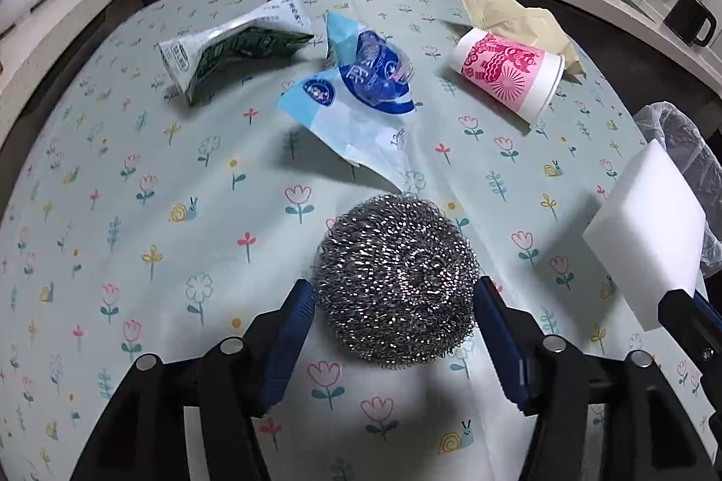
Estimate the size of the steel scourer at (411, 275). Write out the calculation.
True span: about 6.9 cm
Opposite edges: (326, 318), (470, 246)
Span in pixels = sqrt((470 - 326)^2 + (318 - 246)^2) = 161 px
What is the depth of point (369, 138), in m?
0.18
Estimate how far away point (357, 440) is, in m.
0.12
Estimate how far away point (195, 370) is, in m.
0.07
